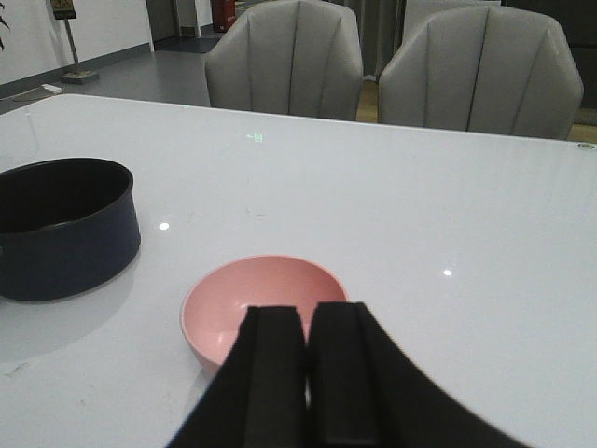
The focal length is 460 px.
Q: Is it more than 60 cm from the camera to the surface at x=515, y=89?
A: Yep
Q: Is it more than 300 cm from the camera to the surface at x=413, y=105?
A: Nope
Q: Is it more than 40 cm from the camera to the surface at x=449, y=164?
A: Yep
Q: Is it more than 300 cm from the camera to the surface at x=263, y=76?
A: Nope
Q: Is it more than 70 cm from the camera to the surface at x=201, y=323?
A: Nope
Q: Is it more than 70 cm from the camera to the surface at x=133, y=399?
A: Nope
